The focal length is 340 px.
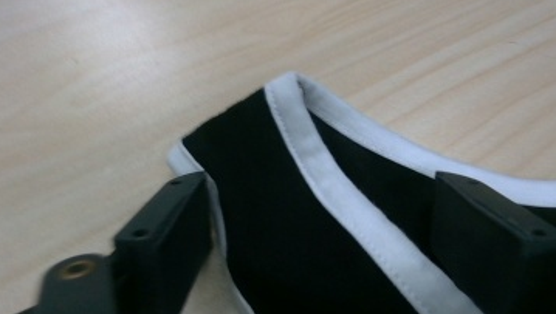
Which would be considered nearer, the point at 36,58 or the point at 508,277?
the point at 508,277

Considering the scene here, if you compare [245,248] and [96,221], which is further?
[96,221]

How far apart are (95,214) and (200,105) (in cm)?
5.6

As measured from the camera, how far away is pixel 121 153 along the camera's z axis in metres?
0.130

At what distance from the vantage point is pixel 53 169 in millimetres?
128

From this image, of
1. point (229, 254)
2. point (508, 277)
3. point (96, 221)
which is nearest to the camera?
point (508, 277)

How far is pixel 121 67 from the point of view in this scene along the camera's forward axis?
0.151 meters

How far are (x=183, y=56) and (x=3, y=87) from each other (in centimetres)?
7.6

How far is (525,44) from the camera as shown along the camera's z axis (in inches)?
5.95

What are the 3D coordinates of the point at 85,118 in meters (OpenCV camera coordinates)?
(-0.077, -0.015, 0.139)

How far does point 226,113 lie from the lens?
0.118 meters

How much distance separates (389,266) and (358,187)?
0.025 m

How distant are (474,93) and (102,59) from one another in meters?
0.162

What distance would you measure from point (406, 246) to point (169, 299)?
62 millimetres

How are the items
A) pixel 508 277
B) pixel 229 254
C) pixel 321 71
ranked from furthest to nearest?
pixel 321 71 > pixel 229 254 > pixel 508 277

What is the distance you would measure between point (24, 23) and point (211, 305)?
0.166m

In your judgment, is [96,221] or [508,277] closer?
[508,277]

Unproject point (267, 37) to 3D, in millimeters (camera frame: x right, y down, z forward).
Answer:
(-5, -55, 157)

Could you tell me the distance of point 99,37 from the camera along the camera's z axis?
16.1 centimetres

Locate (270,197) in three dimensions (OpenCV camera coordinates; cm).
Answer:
(-0.2, 1.2, 10.1)

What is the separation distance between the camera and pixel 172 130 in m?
0.134

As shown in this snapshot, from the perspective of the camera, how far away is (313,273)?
8.9cm

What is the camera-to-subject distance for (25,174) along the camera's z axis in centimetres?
12.7
